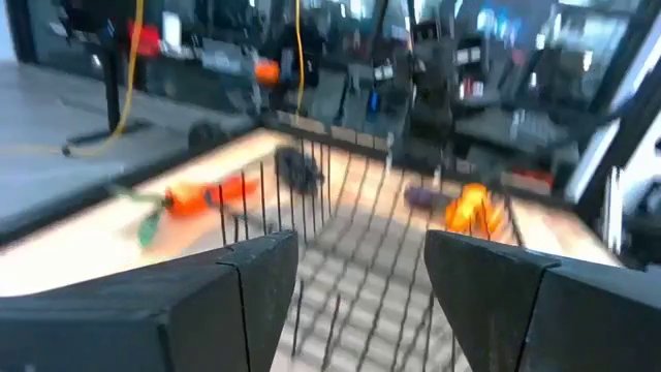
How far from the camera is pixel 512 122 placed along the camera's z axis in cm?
113.6

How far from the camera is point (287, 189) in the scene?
22.33 inches

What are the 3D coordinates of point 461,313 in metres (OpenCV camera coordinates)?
(0.034, 0.034, 0.090)

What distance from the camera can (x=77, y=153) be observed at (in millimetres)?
2148

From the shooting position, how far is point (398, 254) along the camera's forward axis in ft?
1.51

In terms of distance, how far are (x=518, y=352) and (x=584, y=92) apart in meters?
3.62

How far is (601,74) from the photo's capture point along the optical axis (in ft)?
9.14

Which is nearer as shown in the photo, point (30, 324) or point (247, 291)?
point (30, 324)

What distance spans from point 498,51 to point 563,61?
2249 millimetres

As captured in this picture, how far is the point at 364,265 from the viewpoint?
42.2 centimetres

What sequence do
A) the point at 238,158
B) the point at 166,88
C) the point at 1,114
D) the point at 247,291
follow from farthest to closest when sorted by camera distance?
the point at 166,88 > the point at 1,114 > the point at 238,158 > the point at 247,291

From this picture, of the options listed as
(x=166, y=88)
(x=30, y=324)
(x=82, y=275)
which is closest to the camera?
(x=30, y=324)

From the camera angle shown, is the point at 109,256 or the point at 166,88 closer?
the point at 109,256

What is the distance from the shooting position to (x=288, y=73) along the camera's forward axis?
2340 millimetres

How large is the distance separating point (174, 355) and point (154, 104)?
12.850ft

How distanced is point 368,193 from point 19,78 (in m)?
4.24

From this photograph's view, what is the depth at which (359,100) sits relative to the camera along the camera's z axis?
3037 mm

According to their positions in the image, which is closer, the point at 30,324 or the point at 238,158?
the point at 30,324

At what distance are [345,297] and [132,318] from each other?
0.34 meters

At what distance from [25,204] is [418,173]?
6.146ft

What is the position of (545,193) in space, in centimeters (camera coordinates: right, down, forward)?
(49.0, 1.0, 76.6)

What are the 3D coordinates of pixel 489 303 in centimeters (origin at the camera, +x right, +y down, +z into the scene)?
(3.7, 2.7, 7.9)

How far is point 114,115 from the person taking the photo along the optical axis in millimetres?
2419
